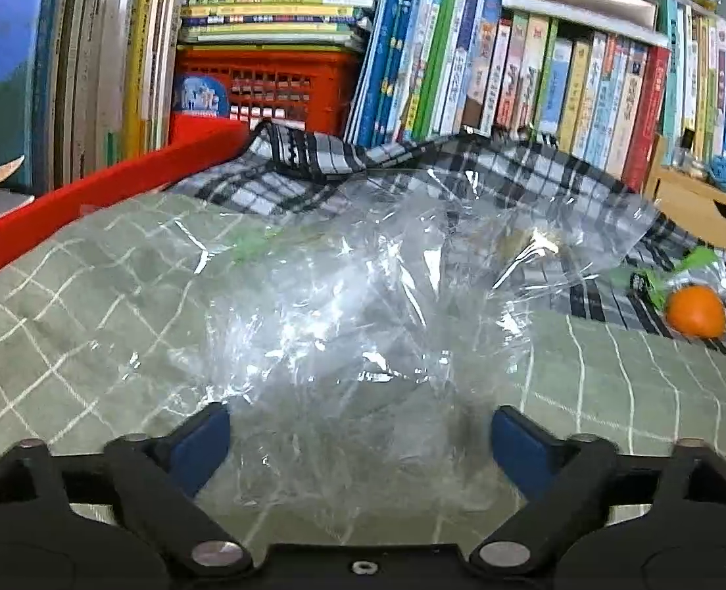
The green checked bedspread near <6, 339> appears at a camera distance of 8 inches.
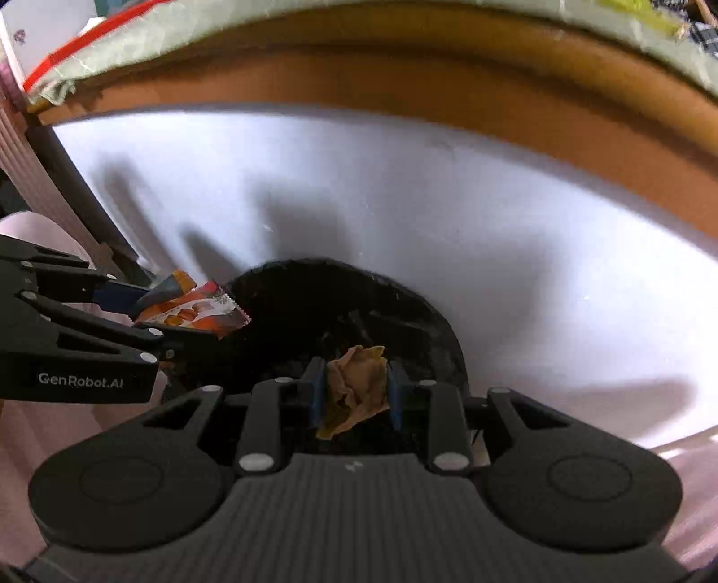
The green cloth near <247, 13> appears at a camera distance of 4 inches.
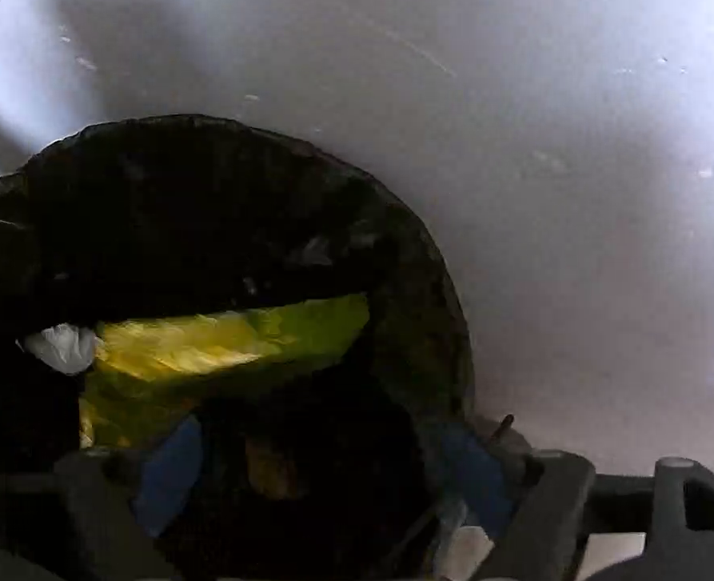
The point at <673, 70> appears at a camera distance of 6 inches.
